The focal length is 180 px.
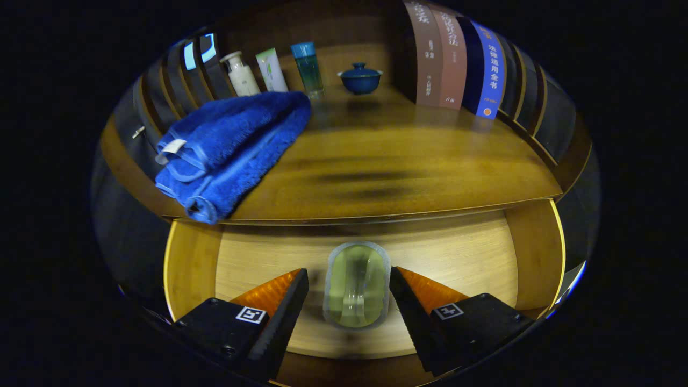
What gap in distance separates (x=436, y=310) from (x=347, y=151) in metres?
0.15

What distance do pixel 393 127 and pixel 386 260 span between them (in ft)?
0.57

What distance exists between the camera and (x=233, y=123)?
0.371ft

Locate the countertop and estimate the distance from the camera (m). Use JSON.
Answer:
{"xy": [386, 162], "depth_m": 0.140}

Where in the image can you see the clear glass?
(357, 285)

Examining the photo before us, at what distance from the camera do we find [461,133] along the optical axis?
0.16 metres

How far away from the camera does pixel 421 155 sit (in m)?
0.14

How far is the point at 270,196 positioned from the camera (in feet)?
0.43

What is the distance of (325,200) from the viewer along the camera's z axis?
12.3 cm

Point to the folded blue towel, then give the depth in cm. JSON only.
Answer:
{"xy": [231, 145], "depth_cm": 11.3}

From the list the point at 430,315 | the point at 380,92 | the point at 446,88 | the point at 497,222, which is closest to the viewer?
the point at 430,315

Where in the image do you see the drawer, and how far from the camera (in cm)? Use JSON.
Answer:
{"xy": [461, 253], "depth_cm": 19.0}

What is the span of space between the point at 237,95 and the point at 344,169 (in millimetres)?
293

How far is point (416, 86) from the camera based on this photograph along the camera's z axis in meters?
0.18

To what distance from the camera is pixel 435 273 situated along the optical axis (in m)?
0.18

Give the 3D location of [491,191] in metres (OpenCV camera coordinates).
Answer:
(0.118, -0.009, 0.109)

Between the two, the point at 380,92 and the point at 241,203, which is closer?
the point at 241,203

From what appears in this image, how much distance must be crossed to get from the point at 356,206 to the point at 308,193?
3.8 centimetres

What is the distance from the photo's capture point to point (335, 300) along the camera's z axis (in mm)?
177

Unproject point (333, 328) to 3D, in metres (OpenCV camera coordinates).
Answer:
(-0.018, 0.181, 0.160)

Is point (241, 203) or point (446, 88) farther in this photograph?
point (446, 88)
